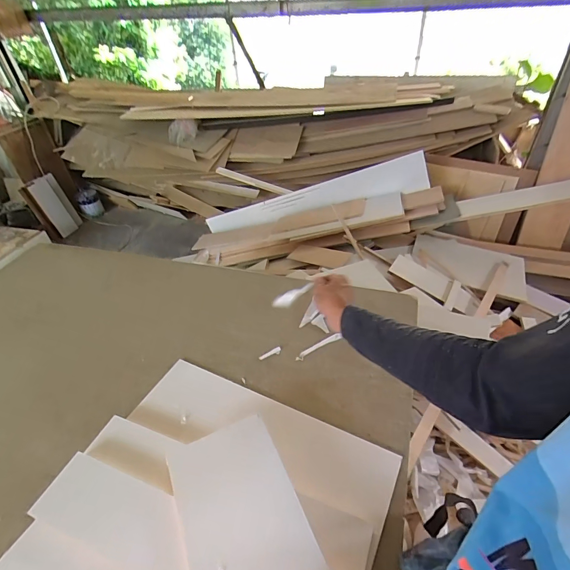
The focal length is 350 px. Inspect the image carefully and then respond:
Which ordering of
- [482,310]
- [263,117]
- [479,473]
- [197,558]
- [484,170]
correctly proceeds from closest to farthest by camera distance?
1. [197,558]
2. [479,473]
3. [482,310]
4. [484,170]
5. [263,117]

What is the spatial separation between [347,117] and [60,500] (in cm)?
213.6

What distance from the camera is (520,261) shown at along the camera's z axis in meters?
1.596

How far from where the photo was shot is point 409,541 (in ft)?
3.494

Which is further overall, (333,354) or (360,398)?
(333,354)

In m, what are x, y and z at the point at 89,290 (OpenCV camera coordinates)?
(-0.547, 0.016, 0.997)

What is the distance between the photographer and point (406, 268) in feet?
5.114

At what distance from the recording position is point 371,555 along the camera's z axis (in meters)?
0.470

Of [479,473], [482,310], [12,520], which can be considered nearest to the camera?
[12,520]

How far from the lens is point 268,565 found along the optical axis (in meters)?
0.438

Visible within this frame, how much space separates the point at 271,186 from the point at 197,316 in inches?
56.82

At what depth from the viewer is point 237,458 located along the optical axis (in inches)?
21.09

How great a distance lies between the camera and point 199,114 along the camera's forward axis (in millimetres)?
2335

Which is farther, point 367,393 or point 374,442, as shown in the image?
point 367,393

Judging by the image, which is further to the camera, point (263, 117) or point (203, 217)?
point (203, 217)

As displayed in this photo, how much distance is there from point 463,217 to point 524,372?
4.675 ft

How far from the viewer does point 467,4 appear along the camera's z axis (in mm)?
1439

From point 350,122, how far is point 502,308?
131.0 centimetres

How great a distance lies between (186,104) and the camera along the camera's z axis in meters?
2.363

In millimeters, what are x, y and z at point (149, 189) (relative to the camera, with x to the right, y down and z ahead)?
(-963, -681, 2547)

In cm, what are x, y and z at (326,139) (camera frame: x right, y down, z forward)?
(25.2, -87.9, 215.3)

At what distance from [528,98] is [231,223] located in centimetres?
172.8

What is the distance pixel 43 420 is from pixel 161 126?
206.4 centimetres
